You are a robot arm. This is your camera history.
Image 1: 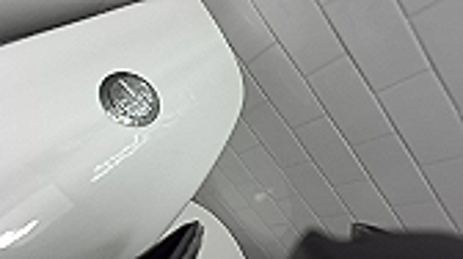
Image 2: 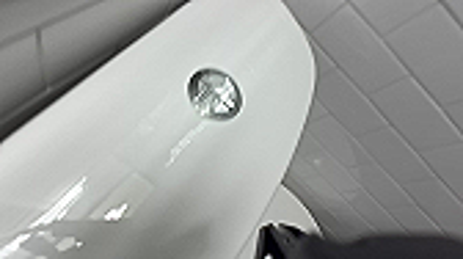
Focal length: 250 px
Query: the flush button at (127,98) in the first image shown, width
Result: 2.1 inches.
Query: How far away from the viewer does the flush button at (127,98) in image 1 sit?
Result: 9.2 inches.
